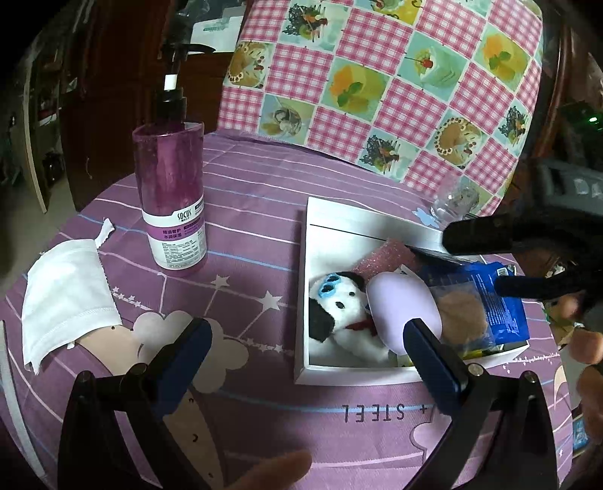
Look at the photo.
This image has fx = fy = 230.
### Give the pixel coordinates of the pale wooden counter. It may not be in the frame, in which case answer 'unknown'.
unknown

### Is there a purple pump bottle in view?
Yes.

### How far is it from the white plush dog seen at 339,313 over to the spot at 215,106? It may not be in the frame, in which case answer 'unknown'.
57.6 centimeters.

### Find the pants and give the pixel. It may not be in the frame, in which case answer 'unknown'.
unknown

